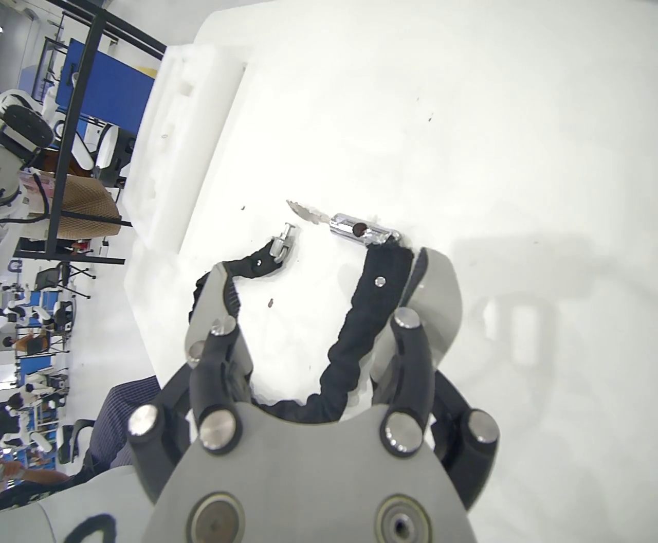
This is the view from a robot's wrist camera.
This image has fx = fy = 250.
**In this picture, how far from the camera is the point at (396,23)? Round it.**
Approx. 18 centimetres

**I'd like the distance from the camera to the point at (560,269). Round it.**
Approx. 12 centimetres

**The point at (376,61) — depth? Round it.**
Approx. 20 centimetres

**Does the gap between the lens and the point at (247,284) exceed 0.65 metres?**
Nope

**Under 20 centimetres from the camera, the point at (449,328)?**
Yep

